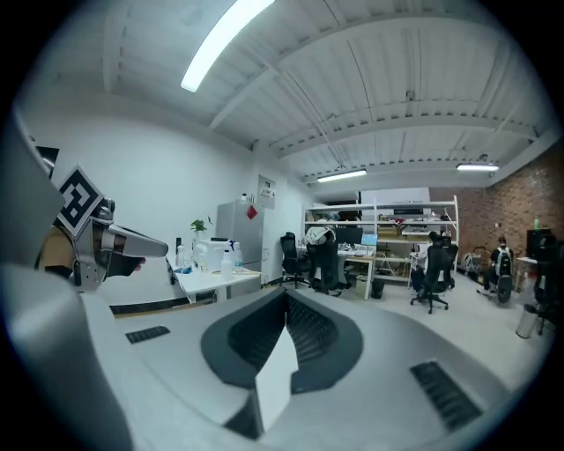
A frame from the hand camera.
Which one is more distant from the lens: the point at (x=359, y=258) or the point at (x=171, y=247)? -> The point at (x=359, y=258)
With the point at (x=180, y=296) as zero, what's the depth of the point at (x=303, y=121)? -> Roughly 1.3 feet
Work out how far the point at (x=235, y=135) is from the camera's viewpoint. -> Roughly 6.7 feet
